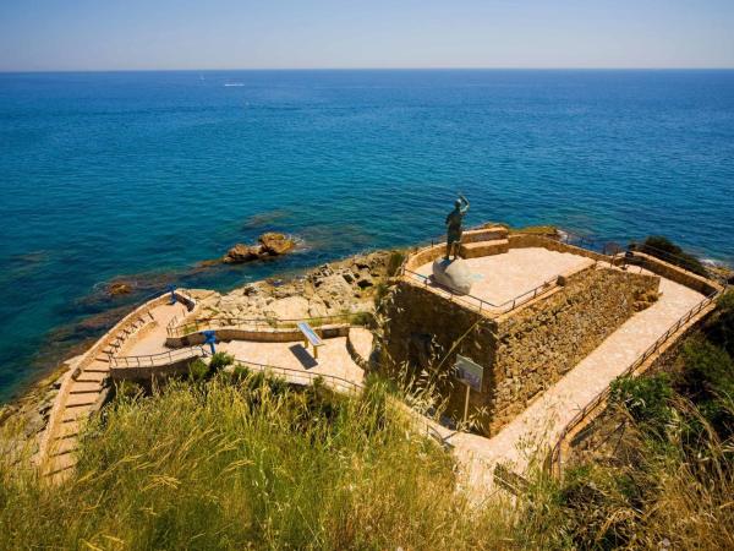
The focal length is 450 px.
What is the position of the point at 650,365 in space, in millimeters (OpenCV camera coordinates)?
(9411, 2988, 14984)

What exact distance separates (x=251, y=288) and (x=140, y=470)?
26.6 metres

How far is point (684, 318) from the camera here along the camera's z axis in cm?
1703

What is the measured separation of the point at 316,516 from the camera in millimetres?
4418

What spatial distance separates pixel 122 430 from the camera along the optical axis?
4.91m

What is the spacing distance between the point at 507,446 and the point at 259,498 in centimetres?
1015

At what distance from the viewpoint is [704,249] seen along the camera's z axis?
123ft

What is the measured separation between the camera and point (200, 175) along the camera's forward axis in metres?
59.7

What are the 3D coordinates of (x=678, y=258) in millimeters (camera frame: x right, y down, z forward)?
(16830, -893, 24375)

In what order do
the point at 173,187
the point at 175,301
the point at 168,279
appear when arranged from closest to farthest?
the point at 175,301 → the point at 168,279 → the point at 173,187

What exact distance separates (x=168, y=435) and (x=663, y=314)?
19.3 m

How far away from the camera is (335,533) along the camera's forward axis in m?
4.26

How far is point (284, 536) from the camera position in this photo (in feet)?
13.9

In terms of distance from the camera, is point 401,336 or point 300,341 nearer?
point 401,336

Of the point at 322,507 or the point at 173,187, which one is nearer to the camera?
the point at 322,507

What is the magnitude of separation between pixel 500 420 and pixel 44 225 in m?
45.6

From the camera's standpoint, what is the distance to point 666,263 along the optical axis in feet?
68.4

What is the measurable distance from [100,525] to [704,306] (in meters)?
20.8

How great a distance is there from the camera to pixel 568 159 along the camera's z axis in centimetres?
6600

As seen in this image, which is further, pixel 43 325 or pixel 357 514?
pixel 43 325

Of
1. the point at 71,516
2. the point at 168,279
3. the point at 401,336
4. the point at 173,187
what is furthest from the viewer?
the point at 173,187

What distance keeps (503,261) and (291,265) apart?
21.8 meters

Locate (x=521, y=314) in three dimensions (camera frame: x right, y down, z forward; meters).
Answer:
(4.42, 1.10, 12.89)
